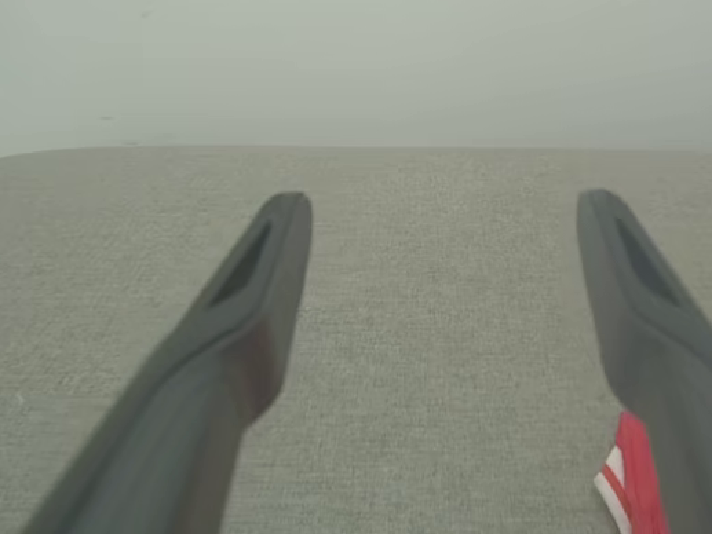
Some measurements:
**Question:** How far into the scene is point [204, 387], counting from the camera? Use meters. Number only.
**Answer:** 0.077

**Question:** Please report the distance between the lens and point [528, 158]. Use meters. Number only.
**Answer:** 0.465

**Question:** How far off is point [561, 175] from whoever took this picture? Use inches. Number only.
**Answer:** 17.3

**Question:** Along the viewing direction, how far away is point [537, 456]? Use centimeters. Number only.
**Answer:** 26.4

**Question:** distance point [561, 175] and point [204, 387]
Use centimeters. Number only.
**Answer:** 39.9

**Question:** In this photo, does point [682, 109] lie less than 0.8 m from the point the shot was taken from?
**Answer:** Yes.

